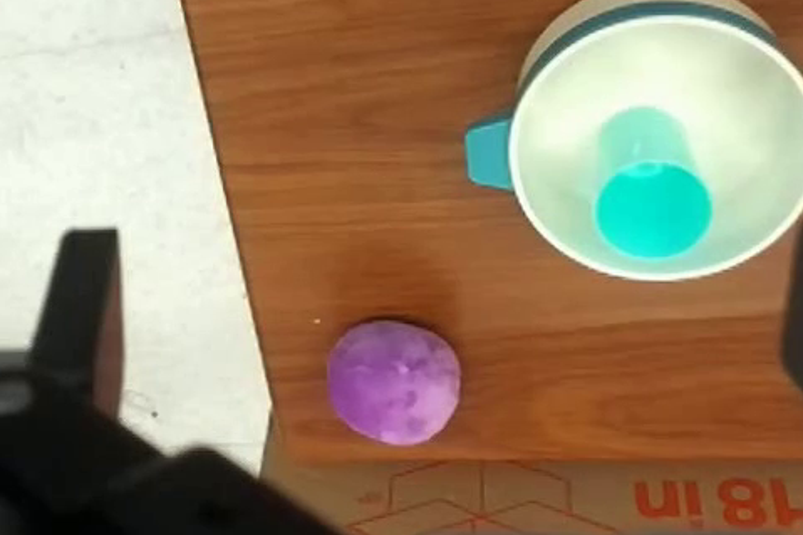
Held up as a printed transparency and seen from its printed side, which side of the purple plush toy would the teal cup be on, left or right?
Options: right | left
right
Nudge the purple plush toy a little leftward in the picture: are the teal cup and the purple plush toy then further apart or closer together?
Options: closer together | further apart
further apart
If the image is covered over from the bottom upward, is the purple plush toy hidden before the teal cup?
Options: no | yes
yes
